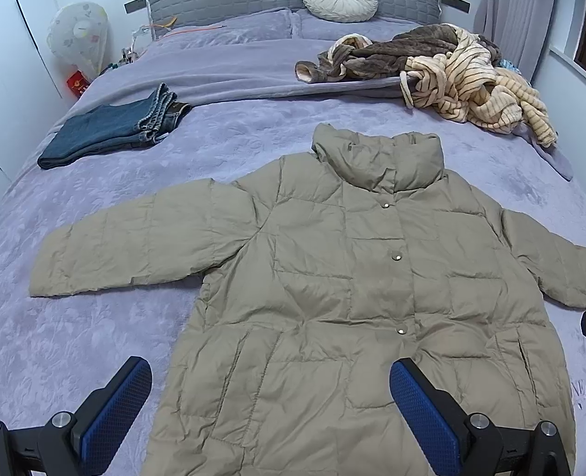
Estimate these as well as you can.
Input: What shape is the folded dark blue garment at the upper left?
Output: Roughly rectangular
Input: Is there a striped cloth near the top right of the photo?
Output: Yes, a cream striped cloth lies bunched up there.
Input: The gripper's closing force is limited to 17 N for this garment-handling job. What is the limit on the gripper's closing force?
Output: The closing force is limited to 17 N.
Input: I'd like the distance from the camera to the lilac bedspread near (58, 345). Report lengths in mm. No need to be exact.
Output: 303 millimeters
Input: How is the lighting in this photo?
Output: Bright and fairly even
